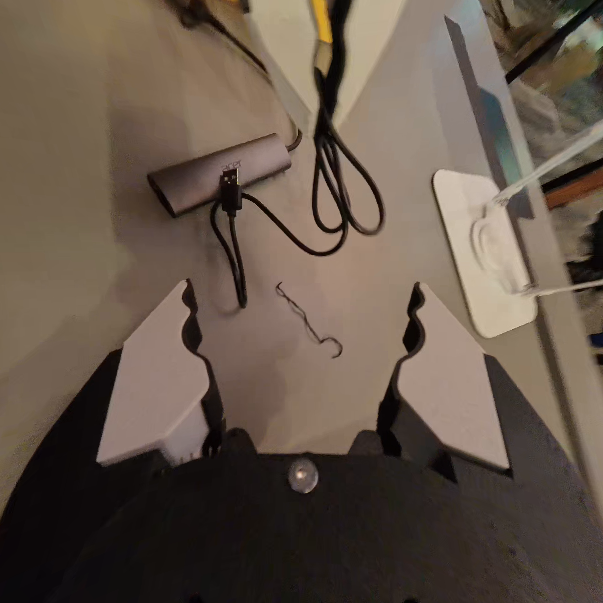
Would you say the point at (483, 6) is behind the point at (439, 406), depth-wise, from the camera's view? yes
Would you say the point at (84, 153) is behind the point at (583, 279), depth-wise, from the camera's view? no
Would you say the point at (199, 84) is behind the point at (37, 155), depth-wise, from the camera's view? yes
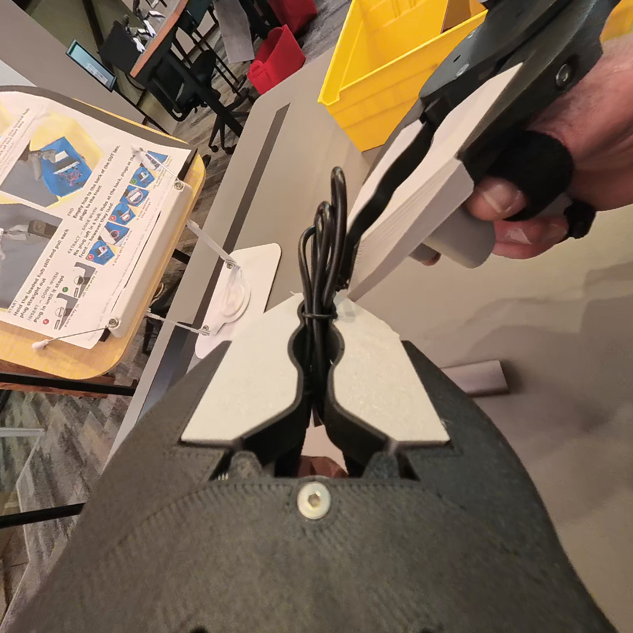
Would you say the point at (214, 39) is behind the point at (537, 271), depth-wise, from the camera's view? yes
Would you say the point at (267, 102) is behind the point at (59, 406), depth-wise, from the camera's view? no
Would you say the point at (93, 529) is behind the point at (319, 300), depth-wise, from the camera's view? no
